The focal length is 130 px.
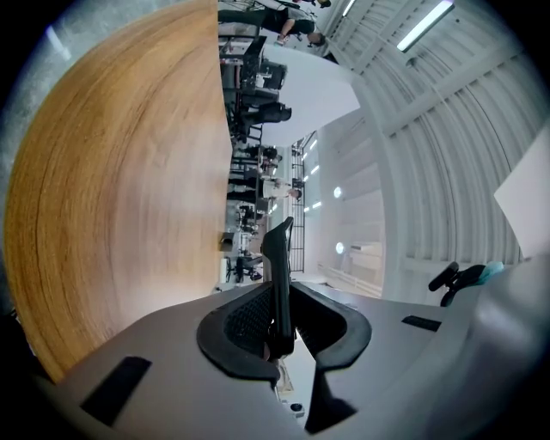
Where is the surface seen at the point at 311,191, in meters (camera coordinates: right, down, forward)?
(1.680, -1.403, 6.470)

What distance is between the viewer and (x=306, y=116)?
3332 mm

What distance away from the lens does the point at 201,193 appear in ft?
1.547

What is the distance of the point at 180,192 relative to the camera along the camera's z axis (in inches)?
12.39

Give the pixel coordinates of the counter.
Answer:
(121, 198)

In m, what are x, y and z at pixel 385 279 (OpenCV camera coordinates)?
(1.442, 0.829, 1.371)

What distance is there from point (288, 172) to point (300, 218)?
240.4 centimetres

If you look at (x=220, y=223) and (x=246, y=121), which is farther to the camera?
(x=246, y=121)

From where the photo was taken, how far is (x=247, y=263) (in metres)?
3.029

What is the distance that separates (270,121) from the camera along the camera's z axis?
5.615 feet

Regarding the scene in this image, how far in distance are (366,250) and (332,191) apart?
318.7 centimetres

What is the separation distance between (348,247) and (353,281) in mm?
1579

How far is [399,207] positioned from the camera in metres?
1.325

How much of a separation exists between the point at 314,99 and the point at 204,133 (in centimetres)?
369.7

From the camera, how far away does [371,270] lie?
414.8cm

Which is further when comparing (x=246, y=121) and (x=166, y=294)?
(x=246, y=121)

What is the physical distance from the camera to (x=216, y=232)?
73.5cm

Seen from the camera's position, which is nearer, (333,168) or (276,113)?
(276,113)
